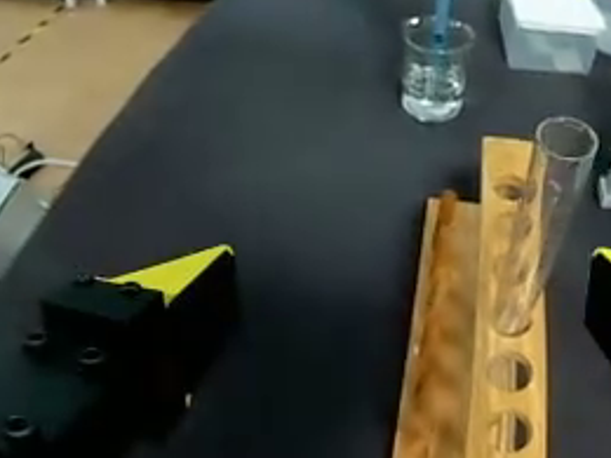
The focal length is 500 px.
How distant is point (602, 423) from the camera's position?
0.846ft

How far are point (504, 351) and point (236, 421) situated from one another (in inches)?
6.61

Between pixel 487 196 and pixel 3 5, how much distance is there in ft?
10.372

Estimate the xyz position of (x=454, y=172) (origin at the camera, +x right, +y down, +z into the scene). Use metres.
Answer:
(0.126, -0.046, 0.406)

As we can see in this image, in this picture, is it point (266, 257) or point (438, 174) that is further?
point (438, 174)

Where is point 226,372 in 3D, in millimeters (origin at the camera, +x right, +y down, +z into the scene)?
(-54, 96, 318)

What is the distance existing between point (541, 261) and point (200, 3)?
91.82 inches

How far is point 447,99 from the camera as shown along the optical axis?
430mm

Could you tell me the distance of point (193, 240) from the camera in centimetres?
38.7

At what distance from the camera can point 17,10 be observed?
7.670 ft

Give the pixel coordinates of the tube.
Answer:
[536, 214]

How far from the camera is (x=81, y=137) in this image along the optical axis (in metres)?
1.642

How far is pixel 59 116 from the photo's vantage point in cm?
172.8

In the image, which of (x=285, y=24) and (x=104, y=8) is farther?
(x=104, y=8)

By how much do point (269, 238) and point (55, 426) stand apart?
12.86 inches

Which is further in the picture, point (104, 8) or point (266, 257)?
point (104, 8)

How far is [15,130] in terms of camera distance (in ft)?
5.534

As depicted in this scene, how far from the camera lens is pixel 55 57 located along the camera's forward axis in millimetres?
1987
